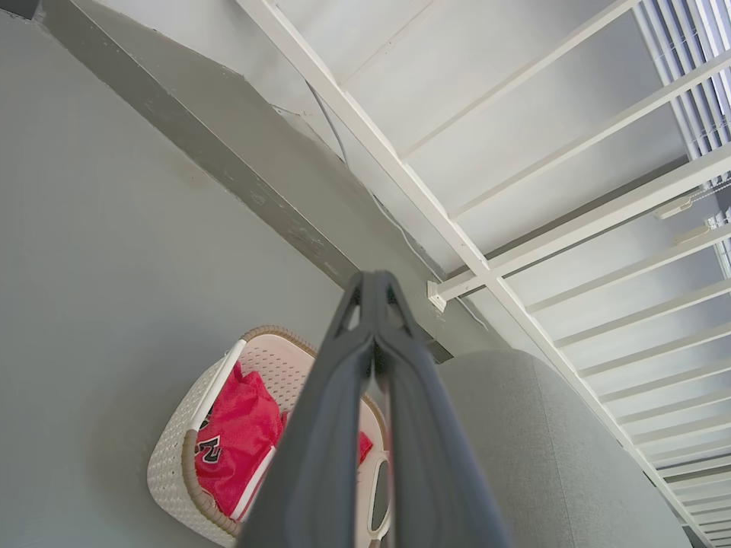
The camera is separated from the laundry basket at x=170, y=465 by 348 millimeters.
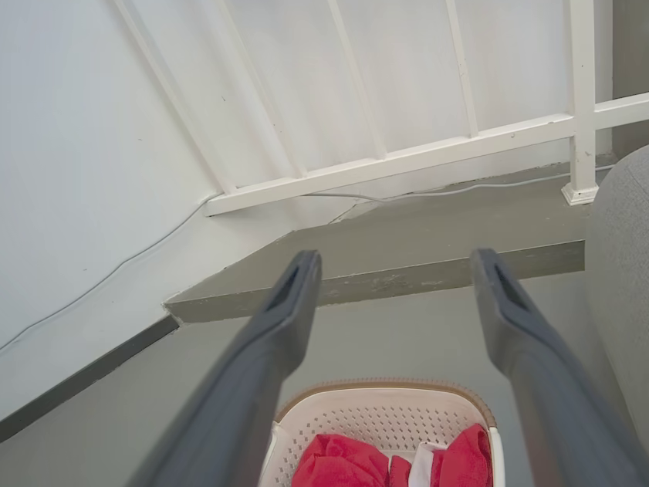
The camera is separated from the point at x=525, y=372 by 68 millimeters.
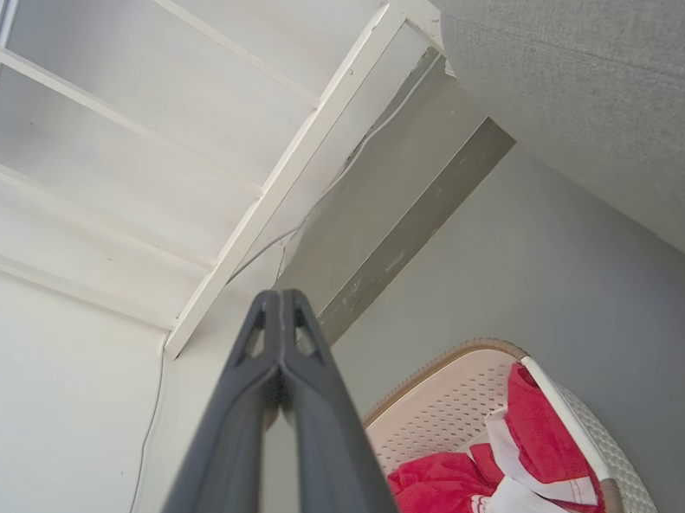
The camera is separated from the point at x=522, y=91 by 317 millimeters.
